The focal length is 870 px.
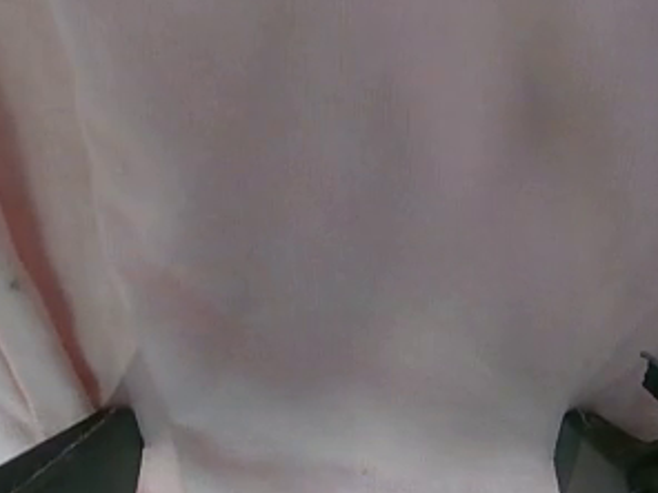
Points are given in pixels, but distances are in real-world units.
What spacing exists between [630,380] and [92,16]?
3.77 inches

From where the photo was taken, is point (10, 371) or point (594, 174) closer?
point (594, 174)

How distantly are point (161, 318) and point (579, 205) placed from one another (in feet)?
0.217

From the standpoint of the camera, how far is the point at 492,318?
0.440 feet

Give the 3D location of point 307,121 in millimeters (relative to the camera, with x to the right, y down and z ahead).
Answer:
(-3, -17, 123)

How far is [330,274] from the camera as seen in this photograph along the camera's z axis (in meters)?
0.132

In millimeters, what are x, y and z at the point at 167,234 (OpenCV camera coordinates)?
(-24, -2, 132)

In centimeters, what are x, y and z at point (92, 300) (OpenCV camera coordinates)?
(-3.8, 0.9, 14.1)

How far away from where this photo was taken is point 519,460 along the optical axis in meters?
0.147

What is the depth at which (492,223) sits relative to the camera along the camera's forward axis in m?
0.126

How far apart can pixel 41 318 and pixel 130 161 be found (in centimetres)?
3.4

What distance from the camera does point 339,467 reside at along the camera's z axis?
150mm

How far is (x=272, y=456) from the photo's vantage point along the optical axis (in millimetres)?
150

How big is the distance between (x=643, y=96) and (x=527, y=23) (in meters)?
0.018

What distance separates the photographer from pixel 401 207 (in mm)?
127

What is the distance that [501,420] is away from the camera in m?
0.144

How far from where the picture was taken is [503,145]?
121 millimetres

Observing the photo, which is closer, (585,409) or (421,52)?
(421,52)

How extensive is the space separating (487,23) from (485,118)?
13mm
